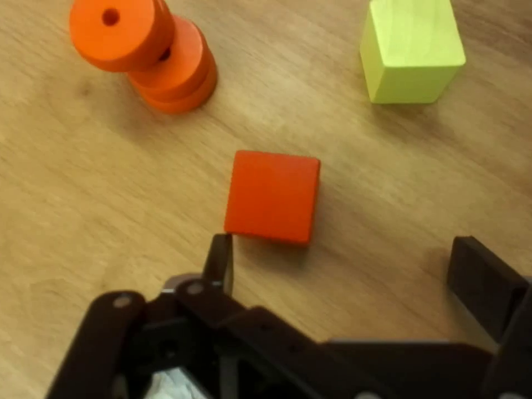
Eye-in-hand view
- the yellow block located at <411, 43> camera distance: 15 cm
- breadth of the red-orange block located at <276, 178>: 3 cm
